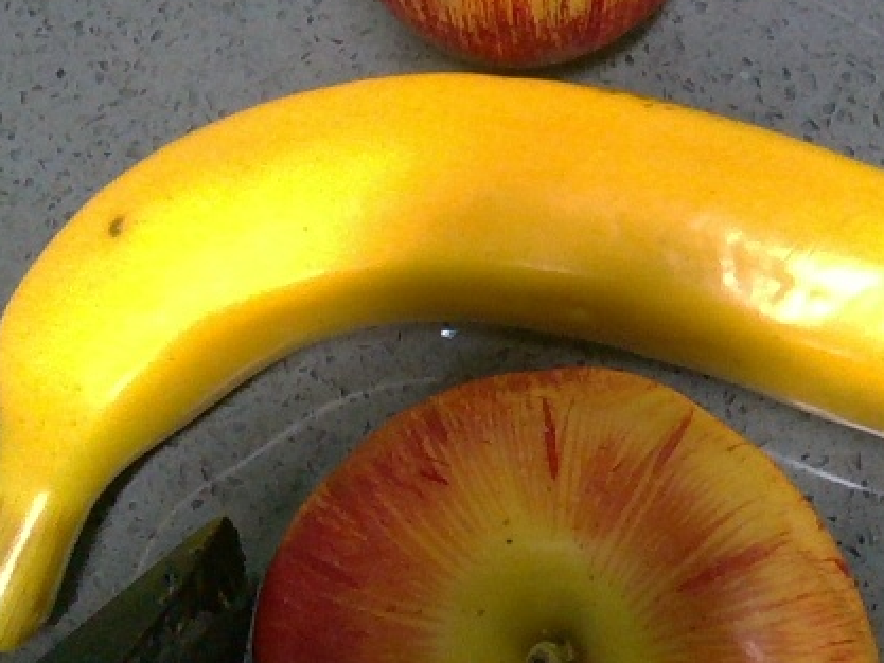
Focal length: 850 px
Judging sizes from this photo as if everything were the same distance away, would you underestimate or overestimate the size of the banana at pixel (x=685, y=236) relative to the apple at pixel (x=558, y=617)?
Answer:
Underestimate
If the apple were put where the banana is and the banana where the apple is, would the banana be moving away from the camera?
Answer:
No
